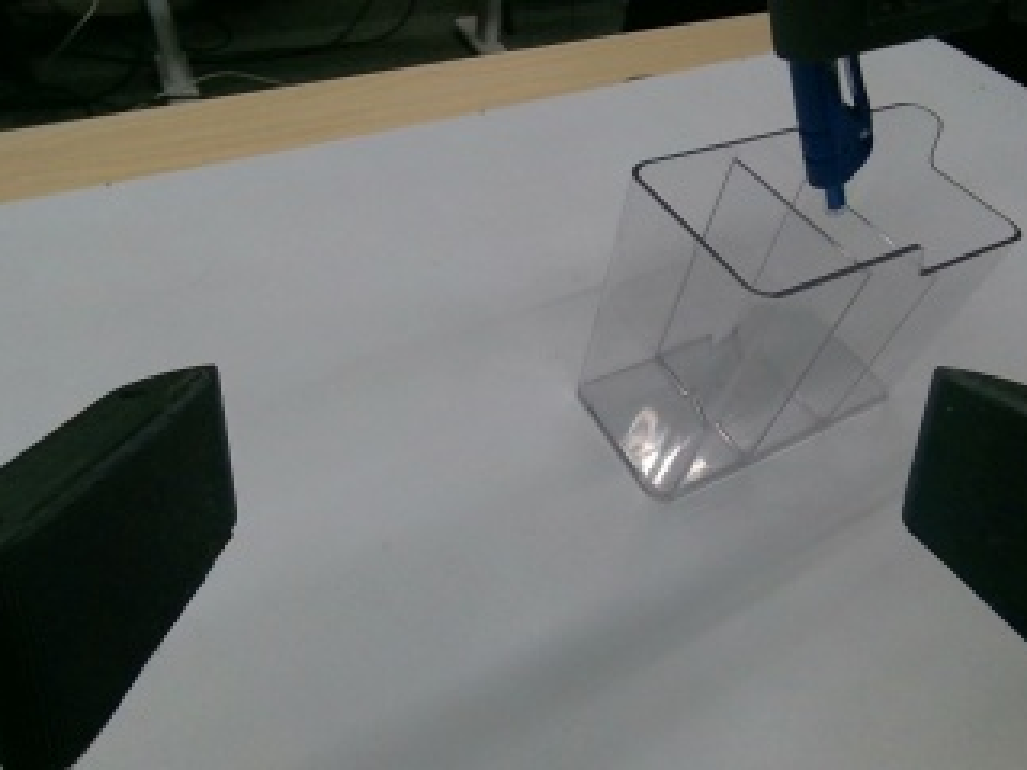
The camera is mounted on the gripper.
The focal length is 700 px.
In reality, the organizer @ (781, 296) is 147mm wide.
